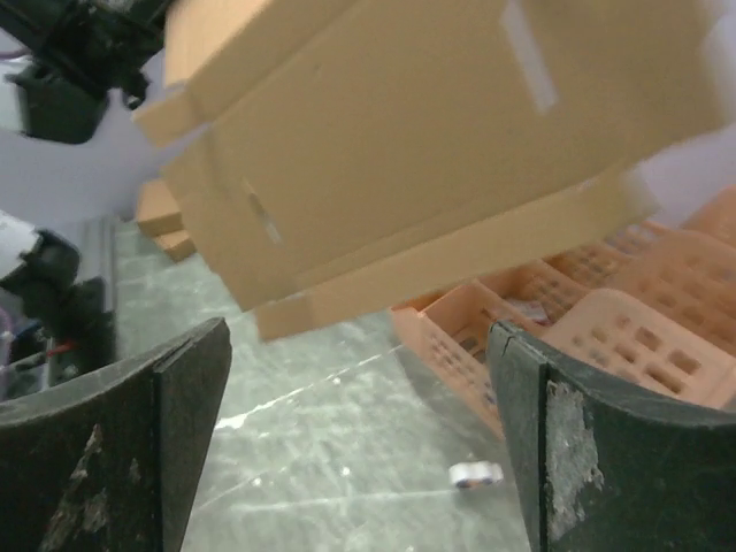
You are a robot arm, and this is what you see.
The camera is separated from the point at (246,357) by 590 millimetres.
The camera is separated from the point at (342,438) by 497 millimetres.
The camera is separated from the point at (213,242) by 309 millimetres.
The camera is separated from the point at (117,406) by 85 millimetres.
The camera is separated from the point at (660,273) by 323 millimetres.
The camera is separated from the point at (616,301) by 265 millimetres.
